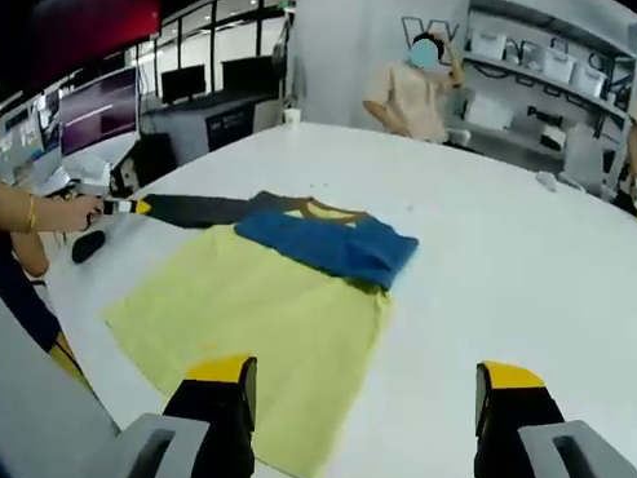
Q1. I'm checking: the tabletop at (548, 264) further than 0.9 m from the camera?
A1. Nope.

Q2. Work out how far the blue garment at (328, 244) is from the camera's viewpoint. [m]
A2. 0.44

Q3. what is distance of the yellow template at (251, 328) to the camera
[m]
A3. 0.32

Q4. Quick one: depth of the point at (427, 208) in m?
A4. 0.55

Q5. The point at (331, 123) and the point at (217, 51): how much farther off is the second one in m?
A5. 0.73

